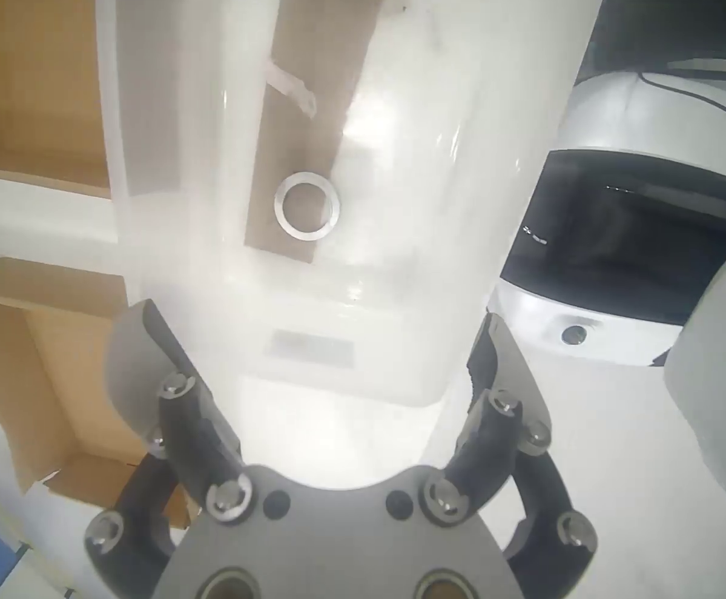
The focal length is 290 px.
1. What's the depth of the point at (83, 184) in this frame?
~0.154 m
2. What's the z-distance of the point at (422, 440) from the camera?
~0.337 m
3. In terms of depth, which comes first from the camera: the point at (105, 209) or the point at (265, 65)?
the point at (265, 65)
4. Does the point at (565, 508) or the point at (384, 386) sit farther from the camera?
the point at (384, 386)
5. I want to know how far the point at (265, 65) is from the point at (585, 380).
~1.342 m
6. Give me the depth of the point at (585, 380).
~1.085 m
